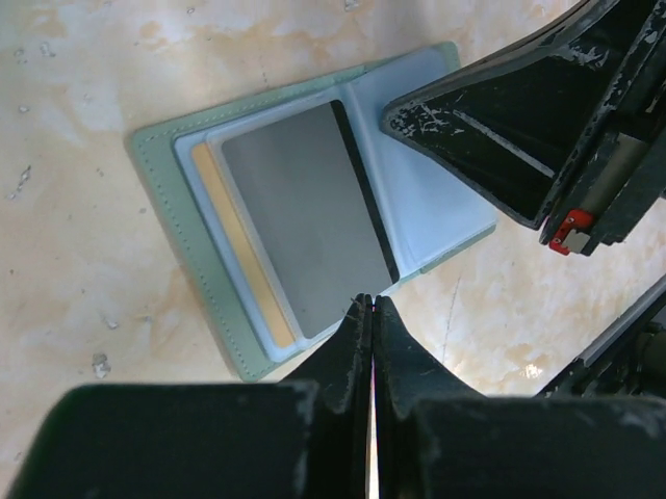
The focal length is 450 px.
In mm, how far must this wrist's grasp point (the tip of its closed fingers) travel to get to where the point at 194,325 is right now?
72

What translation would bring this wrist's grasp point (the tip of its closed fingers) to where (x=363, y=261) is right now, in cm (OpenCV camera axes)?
(0.1, -1.4, 6.0)

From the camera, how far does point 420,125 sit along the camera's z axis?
18.3cm

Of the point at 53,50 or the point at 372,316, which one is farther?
the point at 53,50

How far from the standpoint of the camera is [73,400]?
36 mm

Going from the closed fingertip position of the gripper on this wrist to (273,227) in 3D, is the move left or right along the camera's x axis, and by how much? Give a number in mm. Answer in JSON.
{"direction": "left", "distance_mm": 38}

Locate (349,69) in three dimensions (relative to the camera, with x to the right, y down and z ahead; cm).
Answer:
(0.7, -7.8, 19.4)

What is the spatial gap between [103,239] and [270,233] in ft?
0.192

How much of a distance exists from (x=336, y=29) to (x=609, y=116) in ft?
0.377

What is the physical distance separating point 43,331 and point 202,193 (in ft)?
0.220

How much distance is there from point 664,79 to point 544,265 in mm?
193

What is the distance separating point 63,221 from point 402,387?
126 mm

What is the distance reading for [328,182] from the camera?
19.4 cm

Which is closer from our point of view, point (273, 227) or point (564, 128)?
point (564, 128)

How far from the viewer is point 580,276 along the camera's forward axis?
0.319m

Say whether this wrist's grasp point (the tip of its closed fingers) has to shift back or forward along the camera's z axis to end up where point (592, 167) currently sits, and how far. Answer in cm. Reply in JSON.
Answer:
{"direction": "back", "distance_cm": 1.8}

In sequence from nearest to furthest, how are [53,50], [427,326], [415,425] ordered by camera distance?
[415,425] < [53,50] < [427,326]

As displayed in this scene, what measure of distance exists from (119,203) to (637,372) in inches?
15.81

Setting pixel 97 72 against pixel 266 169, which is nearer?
pixel 97 72

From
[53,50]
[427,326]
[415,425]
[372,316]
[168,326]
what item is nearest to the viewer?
[415,425]

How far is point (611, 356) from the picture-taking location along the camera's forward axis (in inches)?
13.46

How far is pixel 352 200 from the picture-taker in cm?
20.2

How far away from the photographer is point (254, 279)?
0.185m

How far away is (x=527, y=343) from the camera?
0.293m

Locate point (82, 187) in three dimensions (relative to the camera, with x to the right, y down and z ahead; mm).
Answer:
(-80, -20, 151)

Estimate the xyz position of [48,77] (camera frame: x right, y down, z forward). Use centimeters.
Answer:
(-8.5, -5.2, 14.3)

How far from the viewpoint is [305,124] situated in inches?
7.26
